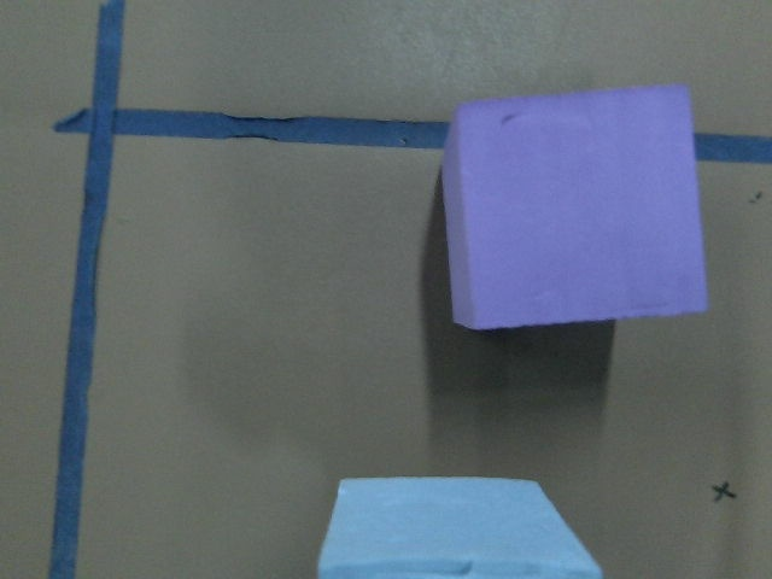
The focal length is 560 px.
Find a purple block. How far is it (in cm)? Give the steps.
Location: (572, 196)
Edge pixels: (563, 94), (581, 320)
Size in the image = √((581 - 563)² + (320 - 94)²) = 227 px
Physical size ≈ 5.8 cm
Distance from the camera = focal length × physical size / size in the image = 560 × 5.8 / 227 = 14.3 cm
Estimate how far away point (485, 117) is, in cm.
14.4
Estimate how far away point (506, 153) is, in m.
0.143
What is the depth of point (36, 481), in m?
0.202
